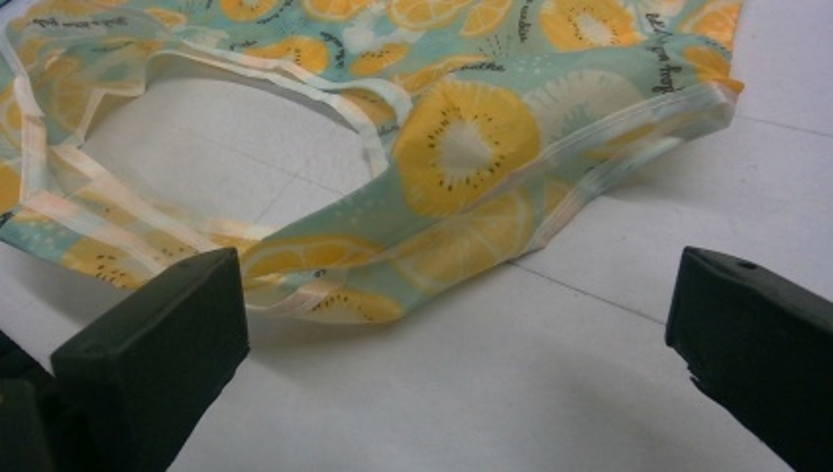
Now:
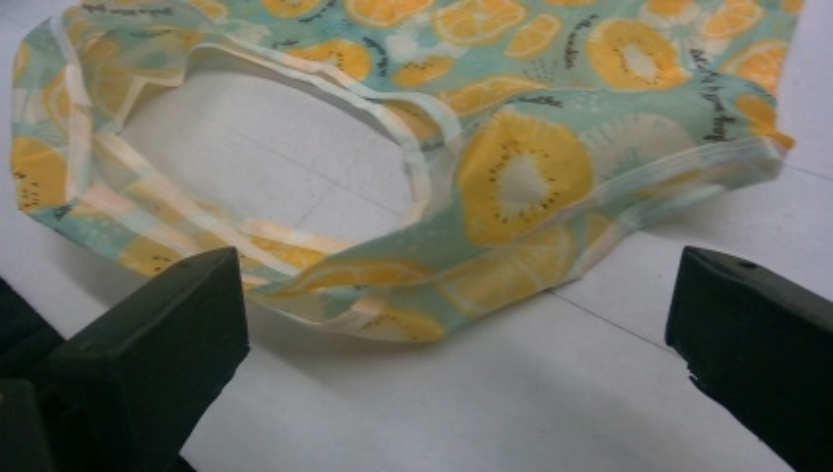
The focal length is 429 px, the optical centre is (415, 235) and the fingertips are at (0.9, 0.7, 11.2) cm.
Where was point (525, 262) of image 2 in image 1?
[482, 234]
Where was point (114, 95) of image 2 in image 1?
[74, 109]
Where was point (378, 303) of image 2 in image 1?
[330, 286]
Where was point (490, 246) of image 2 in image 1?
[438, 217]
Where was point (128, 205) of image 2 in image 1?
[75, 208]
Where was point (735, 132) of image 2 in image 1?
[683, 81]
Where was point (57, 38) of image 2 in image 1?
[4, 51]
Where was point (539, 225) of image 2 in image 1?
[489, 191]
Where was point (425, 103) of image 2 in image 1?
[380, 88]
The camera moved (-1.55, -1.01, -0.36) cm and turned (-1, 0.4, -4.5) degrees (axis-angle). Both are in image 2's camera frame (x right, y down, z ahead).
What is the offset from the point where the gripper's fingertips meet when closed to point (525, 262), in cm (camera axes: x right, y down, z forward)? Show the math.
Match in image 1: (482, 234)
Lens distortion: small
Without the rotation = (482, 234) rotated by (1, -0.4, 4.5) degrees = (479, 232)
Parallax in x = 479 − 525 = -46 px
Pixels from centre = 479 − 415 = 64 px
Depth = (focal length × move right − pixels from centre × move ahead) / parallax = (429 × (-1.55) − 64 × (-0.36)) / (-46) = (-664.95 − (-23.04)) / (-46) = -641.91 / (-46) = 14.0 cm
Right of the camera = (x − centre x) × depth / focal length = (525 − 415) × 14.0 / 429 = 3.6 cm
Down from the camera = (y − centre y) × depth / focal length = (262 − 235) × 14.0 / 429 = 0.9 cm
From the fingertips = (right, down, depth) − fingertips = (3.6, 0.9, 14.0) − (0.9, 0.7, 11.2) = (2.7, 0.2, 2.8) cm
Is that point where the fingertips would close? no
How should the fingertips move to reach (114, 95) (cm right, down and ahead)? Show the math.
Match in image 1: (74, 109)
Lens distortion: small
Without the rotation = (74, 109) rotated by (1, -0.4, 4.5) degrees = (78, 73)
Parallax in x = 78 − 114 = -36 px
Pixels from centre = 78 − 415 = -337 px
Depth = (focal length × move right − pixels from centre × move ahead) / parallax = (429 × (-1.55) − (-337) × (-0.36)) / (-36) = (-664.95 − 121.32) / (-36) = -786.27 / (-36) = 21.8 cm
Right of the camera ≈ -15.5 cm
Down from the camera ≈ -7.2 cm
From the fingertips = (right, down, depth) − fingertips = (-15.5, -7.2, 21.8) − (0.9, 0.7, 11.2) = (-16.4, -7.9, 10.6) cm
Is that point where the fingertips would close? no
